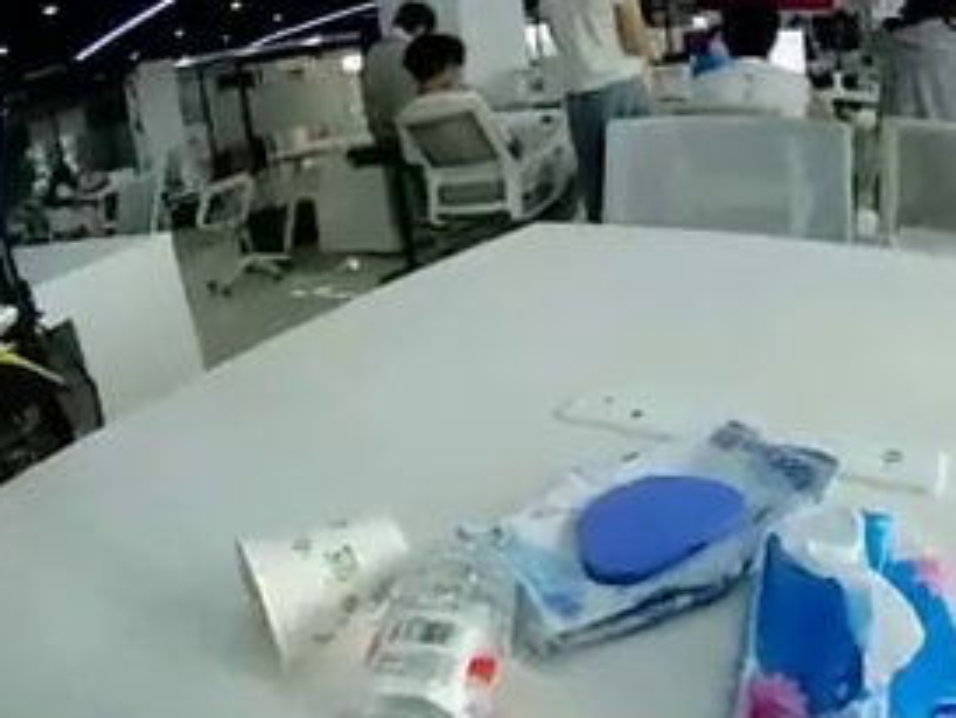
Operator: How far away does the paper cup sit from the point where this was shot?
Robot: Estimated at 371 millimeters.
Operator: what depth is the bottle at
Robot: Its depth is about 315 millimeters.
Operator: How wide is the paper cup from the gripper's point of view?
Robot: The paper cup: about 58 millimeters.
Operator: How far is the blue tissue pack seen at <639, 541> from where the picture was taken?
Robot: The camera is 424 millimeters from the blue tissue pack seen at <639, 541>.
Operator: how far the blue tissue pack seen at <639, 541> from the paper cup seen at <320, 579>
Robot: About 180 millimeters.
